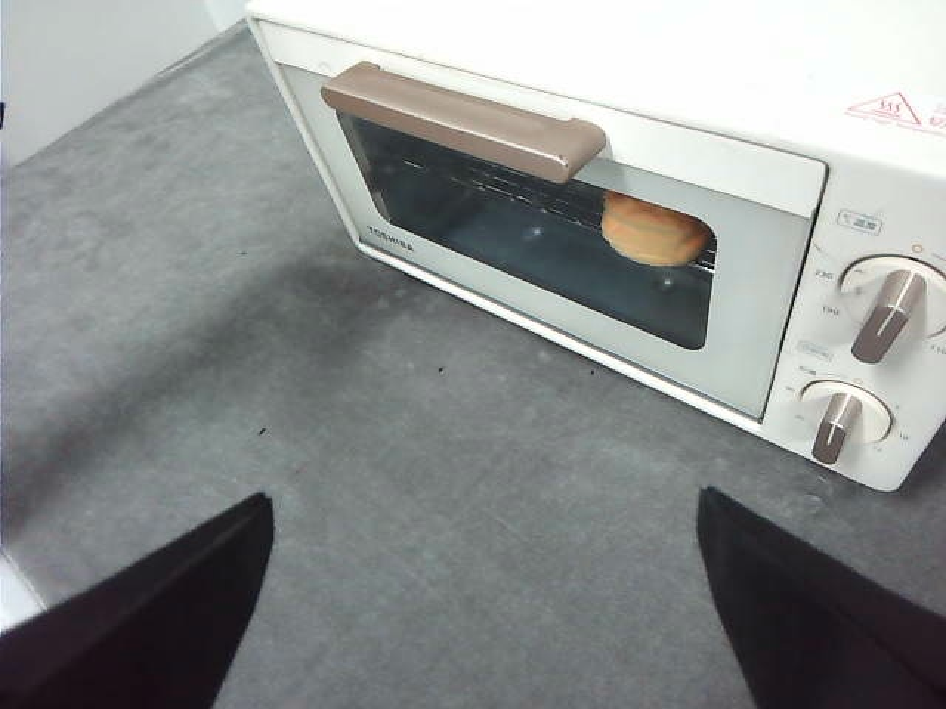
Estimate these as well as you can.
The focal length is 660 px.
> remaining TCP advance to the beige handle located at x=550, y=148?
Roughly 15.8 centimeters ahead of the tips.
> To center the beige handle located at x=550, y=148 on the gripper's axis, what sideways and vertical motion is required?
Move the gripper 2.4 centimeters to the right and 5.3 centimeters up.
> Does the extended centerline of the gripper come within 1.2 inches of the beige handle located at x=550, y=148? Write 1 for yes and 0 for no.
0
